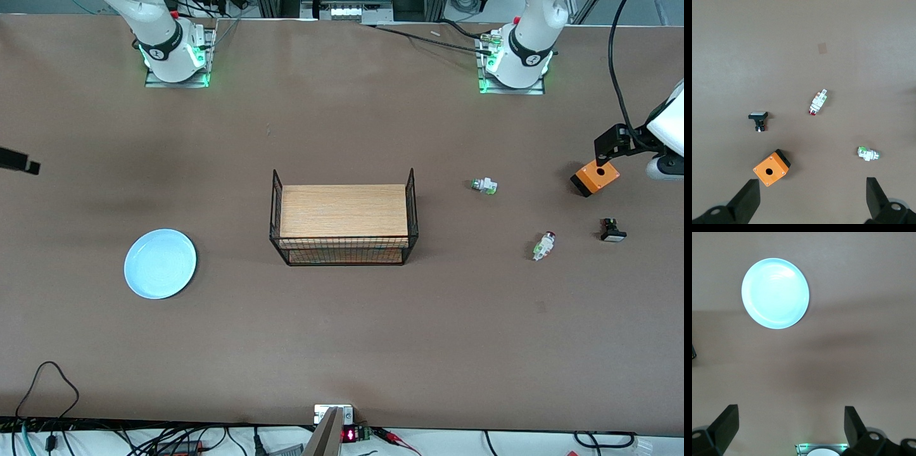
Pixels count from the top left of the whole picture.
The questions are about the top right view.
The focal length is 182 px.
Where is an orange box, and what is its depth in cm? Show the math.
Location: (771, 167)
Opposite edges: (765, 158), (780, 178)
Span in the image = √((780 - 765)² + (178 - 158)²) = 25 px
Real span ≈ 7.4 cm
Depth = focal length × real span / span in the image = 182 × 7.4 / 25 = 53.9 cm
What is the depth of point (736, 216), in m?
0.113
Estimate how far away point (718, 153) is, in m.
0.606
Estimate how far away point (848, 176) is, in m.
0.594
